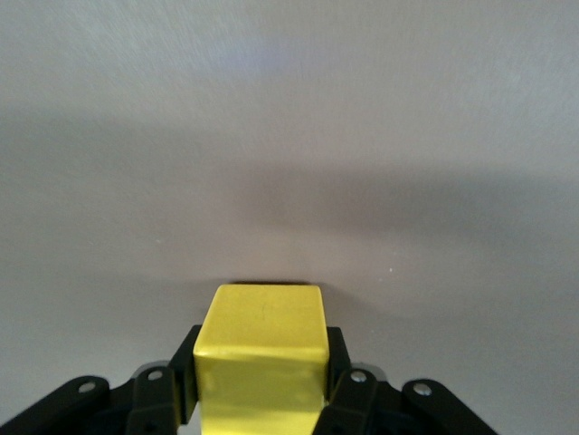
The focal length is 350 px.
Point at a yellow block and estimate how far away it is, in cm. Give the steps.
Position in the image: (262, 352)
Opposite edges: (194, 359), (327, 359)
Apparent size = 327 - 194 = 133 px
Physical size ≈ 4.9 cm
Distance = focal length · physical size / apparent size = 350 · 4.9 / 133 = 12.9 cm
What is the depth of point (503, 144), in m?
0.153
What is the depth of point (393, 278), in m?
0.175
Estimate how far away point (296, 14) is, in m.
0.140
